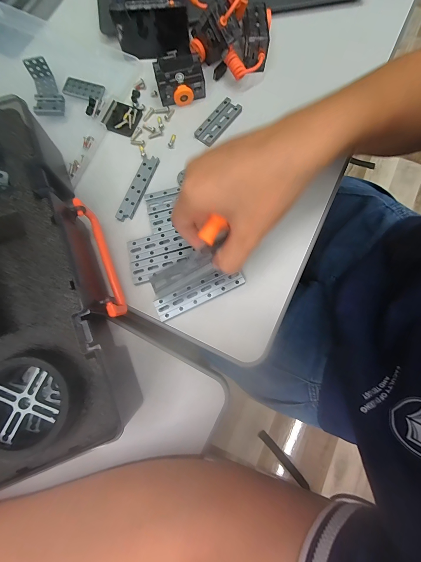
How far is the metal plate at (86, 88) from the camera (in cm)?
32.6
